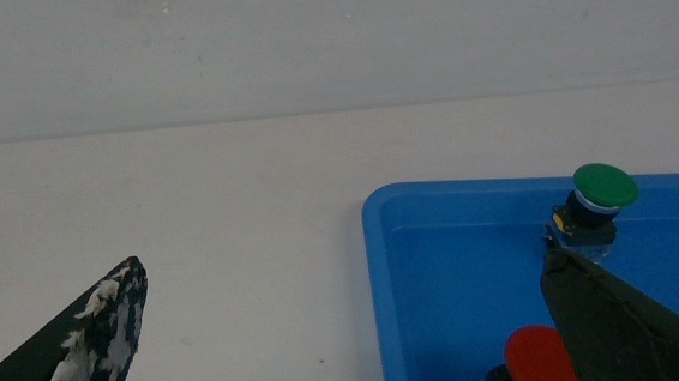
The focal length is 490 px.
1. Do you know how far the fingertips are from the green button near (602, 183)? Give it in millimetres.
281 millimetres
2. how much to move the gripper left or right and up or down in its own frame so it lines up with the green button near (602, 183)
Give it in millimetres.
right by 184 millimetres, down by 99 millimetres
